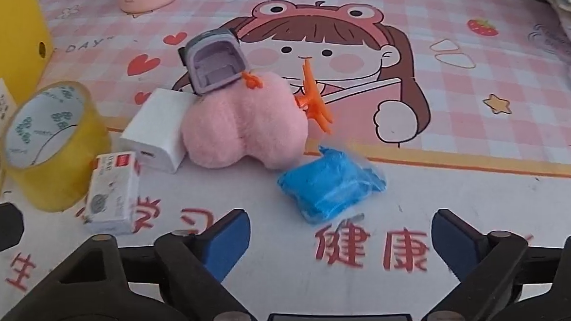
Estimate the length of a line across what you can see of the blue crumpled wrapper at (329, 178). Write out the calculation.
Real size ≈ 3.2 cm
Edges: (316, 159), (349, 207)
Apparent size = sqrt((349 - 316)^2 + (207 - 159)^2) = 58 px
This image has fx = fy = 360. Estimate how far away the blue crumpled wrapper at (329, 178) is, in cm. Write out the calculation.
Depth = focal length * real size / apparent size = 360 * 3.2 / 58 = 19.9 cm
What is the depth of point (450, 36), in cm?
35.8
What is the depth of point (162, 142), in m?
0.203
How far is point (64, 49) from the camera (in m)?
0.314
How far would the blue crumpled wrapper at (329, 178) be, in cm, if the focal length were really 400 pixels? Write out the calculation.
Depth = focal length * real size / apparent size = 400 * 3.2 / 58 = 22.1 cm
